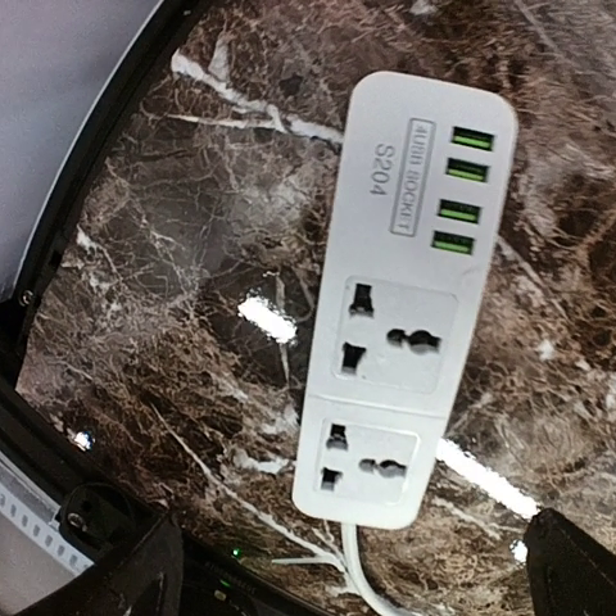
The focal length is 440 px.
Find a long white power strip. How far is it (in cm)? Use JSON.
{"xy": [426, 161], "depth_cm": 11.9}
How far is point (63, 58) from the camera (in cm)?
13.7
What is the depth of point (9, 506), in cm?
22.4
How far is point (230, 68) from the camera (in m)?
0.142
